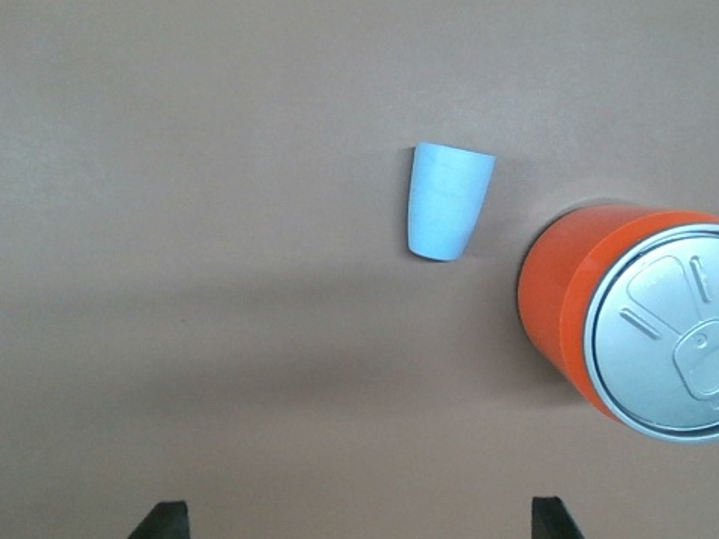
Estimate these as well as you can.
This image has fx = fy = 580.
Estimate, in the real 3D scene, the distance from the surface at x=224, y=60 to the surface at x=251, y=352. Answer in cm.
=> 30.0 centimetres.
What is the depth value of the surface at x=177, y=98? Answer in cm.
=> 60.5 centimetres.
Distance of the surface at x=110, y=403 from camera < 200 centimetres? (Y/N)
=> Y.
